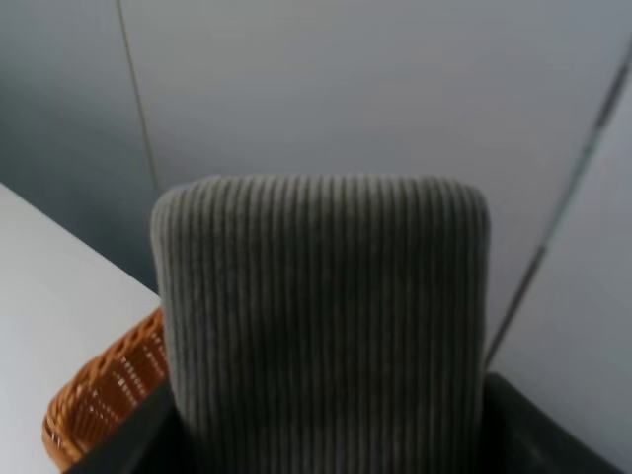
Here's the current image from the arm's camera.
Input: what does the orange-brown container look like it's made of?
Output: it looks like woven wicker or something similar.
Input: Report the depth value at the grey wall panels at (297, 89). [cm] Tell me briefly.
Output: 50.8cm, roughly.
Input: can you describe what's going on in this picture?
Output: a dark ribbed object with rounded top corners fills the lower middle of the view, right up close to the camera. behind it there's part of an orange-brown woven basket on a white surface, with plain grey panels in the background.
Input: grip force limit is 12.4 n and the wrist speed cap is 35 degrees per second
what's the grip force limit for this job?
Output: 12.4 n
